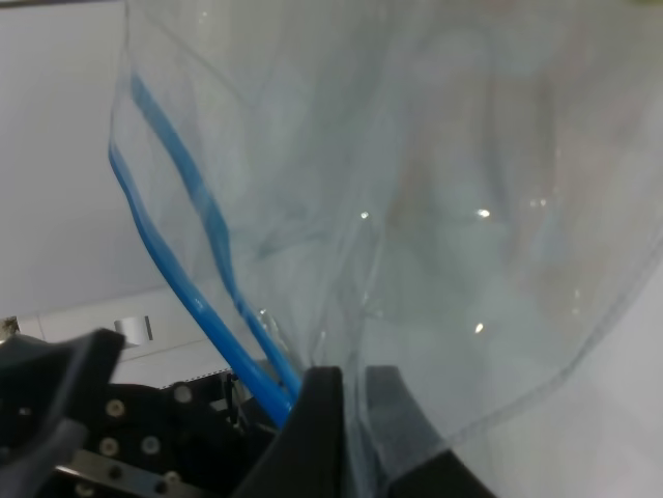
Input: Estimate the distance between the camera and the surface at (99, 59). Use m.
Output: 0.768
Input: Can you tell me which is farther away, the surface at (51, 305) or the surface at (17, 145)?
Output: surface at (51, 305)
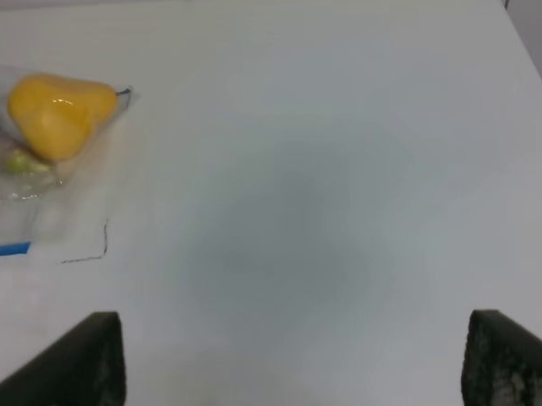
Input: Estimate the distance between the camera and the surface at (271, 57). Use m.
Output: 0.630
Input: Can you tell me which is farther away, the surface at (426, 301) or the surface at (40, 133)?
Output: surface at (40, 133)
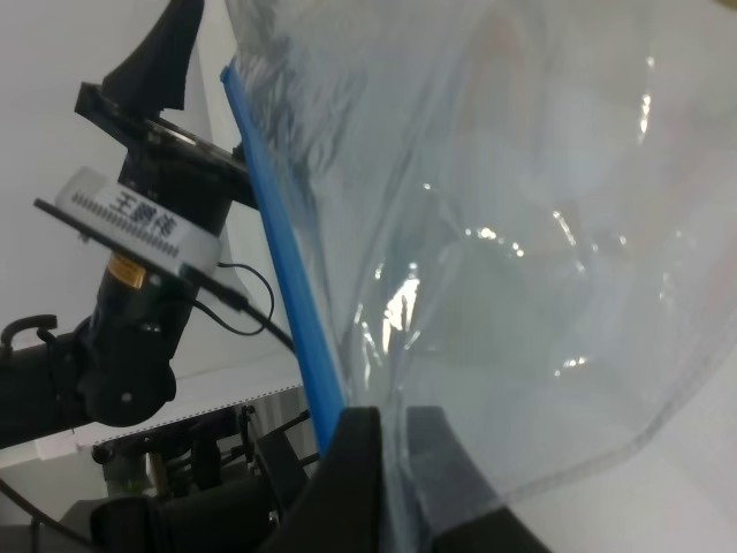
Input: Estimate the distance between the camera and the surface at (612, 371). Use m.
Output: 0.263
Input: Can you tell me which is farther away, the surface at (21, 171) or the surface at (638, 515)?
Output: surface at (21, 171)
